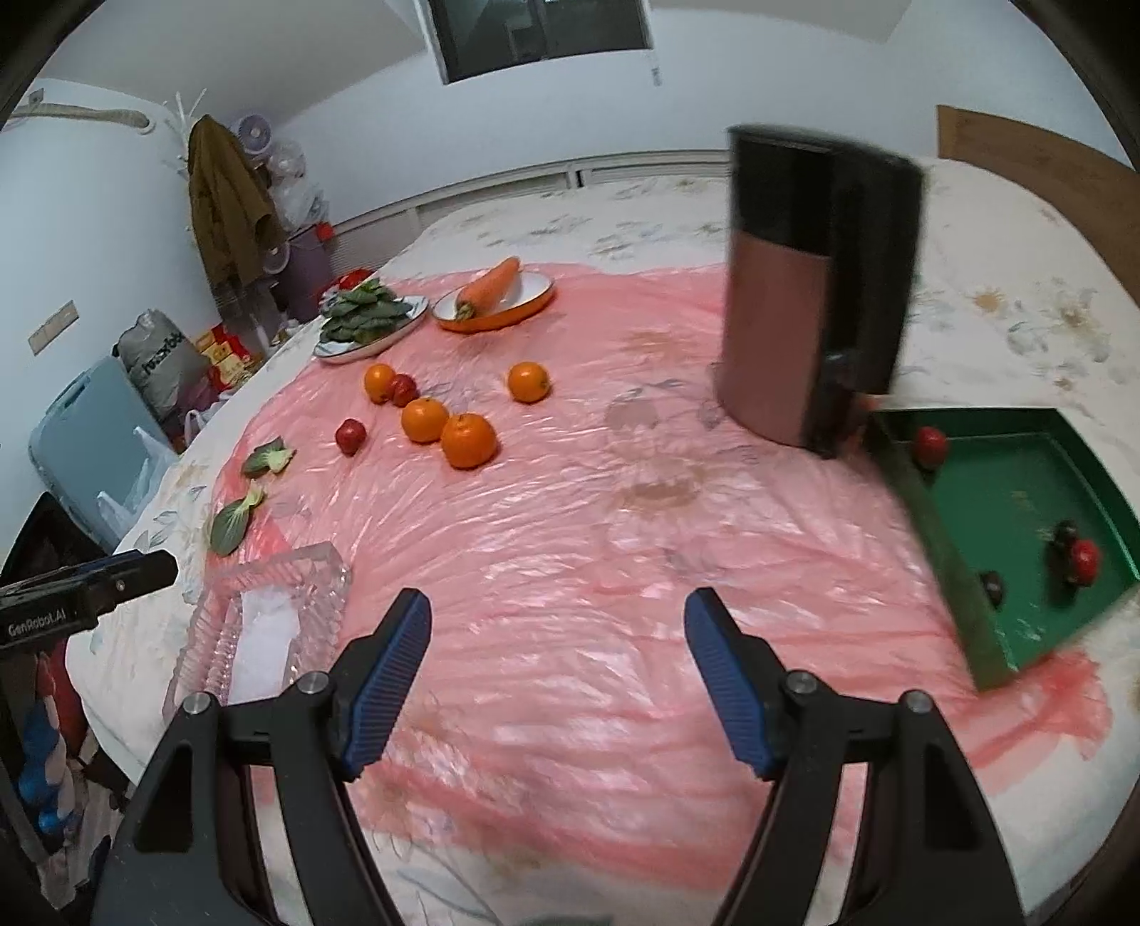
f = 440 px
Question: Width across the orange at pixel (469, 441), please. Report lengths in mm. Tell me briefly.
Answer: roughly 42 mm

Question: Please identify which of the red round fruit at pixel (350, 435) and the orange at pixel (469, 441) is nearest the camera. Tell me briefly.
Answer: The orange is nearer.

